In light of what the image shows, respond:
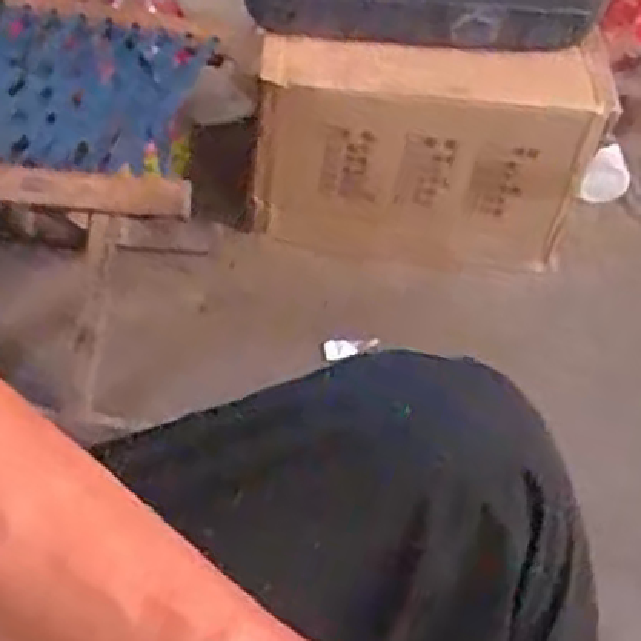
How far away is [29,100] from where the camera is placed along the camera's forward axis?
766 mm

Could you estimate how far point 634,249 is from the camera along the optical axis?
1.16 meters

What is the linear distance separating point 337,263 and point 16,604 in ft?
2.45

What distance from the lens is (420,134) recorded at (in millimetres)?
950

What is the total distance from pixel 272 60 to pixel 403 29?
165 millimetres

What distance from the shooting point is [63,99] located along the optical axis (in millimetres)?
774

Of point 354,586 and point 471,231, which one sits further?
point 471,231

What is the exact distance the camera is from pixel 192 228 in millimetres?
1067

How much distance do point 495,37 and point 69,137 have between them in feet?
1.51

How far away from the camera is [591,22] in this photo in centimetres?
96.9

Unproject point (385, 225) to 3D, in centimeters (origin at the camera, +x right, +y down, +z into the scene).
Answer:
(6.6, -9.8, 104.3)

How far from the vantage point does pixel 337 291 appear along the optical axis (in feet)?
3.54

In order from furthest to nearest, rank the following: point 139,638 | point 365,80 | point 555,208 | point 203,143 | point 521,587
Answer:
point 203,143 → point 555,208 → point 365,80 → point 521,587 → point 139,638

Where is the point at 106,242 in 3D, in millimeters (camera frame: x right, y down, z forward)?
(-188, -69, 894)

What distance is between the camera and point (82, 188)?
2.357 ft

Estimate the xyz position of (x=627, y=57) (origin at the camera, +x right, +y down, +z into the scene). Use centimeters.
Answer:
(36.1, -30.9, 118.1)

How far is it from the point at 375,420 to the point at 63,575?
0.448 feet

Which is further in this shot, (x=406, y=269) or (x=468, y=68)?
(x=406, y=269)

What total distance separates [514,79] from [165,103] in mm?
351

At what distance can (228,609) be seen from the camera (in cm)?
34.9

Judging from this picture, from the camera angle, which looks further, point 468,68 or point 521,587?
point 468,68

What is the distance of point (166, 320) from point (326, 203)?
206 millimetres

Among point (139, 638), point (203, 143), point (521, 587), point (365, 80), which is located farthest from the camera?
point (203, 143)
